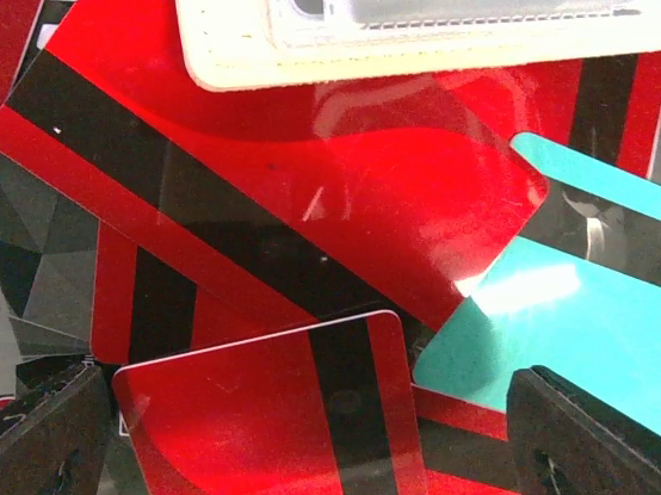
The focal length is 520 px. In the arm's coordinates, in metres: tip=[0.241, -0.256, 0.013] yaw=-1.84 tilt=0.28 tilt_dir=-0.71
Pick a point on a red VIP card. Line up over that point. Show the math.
Red VIP card: pixel (275, 414)
Where the gripper would land: (308, 384)
Offset right in the image ≈ -0.007 m
Offset up in the image ≈ -0.006 m
Image right, in the arm's axes = (cos(yaw), sin(yaw)) = (cos(-1.84), sin(-1.84)) = (-0.266, -0.964)
Image up, in the arm's axes = (-sin(yaw), cos(yaw)) = (0.964, -0.266)
Move = offset right × image right + offset up × image up = -0.007 × (-0.266, -0.964) + (-0.006) × (0.964, -0.266) = (-0.004, 0.008) m
New position = tip + move = (0.241, -0.256) + (-0.004, 0.008) = (0.237, -0.248) m
Length of the move = √((-0.004)² + 0.008²) = 0.009 m
Lined up before the move (within 0.02 m)? 0.009 < 0.02, so yes
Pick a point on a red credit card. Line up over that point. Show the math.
Red credit card: pixel (331, 197)
Where the gripper would land: (308, 384)
Offset right in the image ≈ 0.005 m
Offset up in the image ≈ 0.036 m
Image right, in the arm's axes = (cos(yaw), sin(yaw)) = (cos(-1.84), sin(-1.84)) = (-0.266, -0.964)
Image up, in the arm's axes = (-sin(yaw), cos(yaw)) = (0.964, -0.266)
Move = offset right × image right + offset up × image up = 0.005 × (-0.266, -0.964) + 0.036 × (0.964, -0.266) = (0.033, -0.014) m
New position = tip + move = (0.241, -0.256) + (0.033, -0.014) = (0.274, -0.270) m
Length of the move = √(0.033² + (-0.014)²) = 0.036 m
Lined up before the move (within 0.02 m)? 0.036 ≥ 0.02, so no
